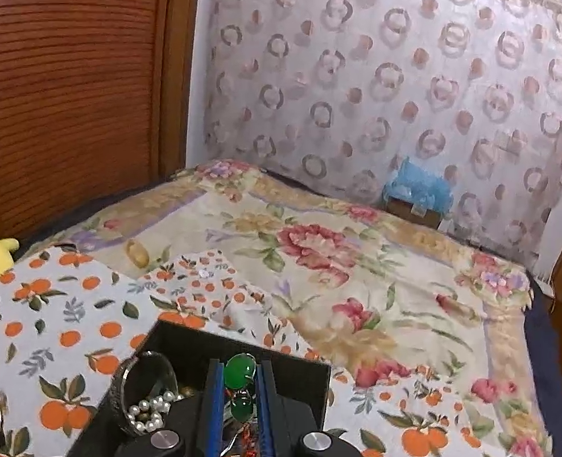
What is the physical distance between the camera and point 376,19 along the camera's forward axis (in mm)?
1626

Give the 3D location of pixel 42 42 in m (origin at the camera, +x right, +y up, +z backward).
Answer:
(-0.590, 0.527, -0.668)

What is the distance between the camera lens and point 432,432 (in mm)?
233

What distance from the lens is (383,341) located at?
718mm

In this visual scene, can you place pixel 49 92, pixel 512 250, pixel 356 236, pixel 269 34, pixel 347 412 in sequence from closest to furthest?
1. pixel 347 412
2. pixel 49 92
3. pixel 356 236
4. pixel 512 250
5. pixel 269 34

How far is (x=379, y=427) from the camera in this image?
0.776 feet

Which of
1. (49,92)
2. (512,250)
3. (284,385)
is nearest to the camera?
(284,385)

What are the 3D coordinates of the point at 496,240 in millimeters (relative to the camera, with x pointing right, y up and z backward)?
(1229, -16, -1727)

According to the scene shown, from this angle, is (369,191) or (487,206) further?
(369,191)

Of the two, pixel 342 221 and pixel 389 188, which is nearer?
pixel 342 221

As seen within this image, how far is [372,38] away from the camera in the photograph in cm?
168.1

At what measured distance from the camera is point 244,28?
74.39 inches

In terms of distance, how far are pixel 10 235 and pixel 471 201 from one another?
6.802 ft

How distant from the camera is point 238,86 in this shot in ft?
6.757

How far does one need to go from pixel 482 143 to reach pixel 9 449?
2.084 meters

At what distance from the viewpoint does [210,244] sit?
3.177ft

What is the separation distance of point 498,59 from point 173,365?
202.2 centimetres

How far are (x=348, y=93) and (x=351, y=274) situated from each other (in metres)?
1.274

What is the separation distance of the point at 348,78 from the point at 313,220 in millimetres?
1046

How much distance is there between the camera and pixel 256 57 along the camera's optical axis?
6.363 ft

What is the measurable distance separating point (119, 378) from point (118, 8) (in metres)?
1.124

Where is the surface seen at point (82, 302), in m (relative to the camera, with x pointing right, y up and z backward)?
(-0.200, -0.070, -0.308)

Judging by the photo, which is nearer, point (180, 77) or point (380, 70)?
point (380, 70)
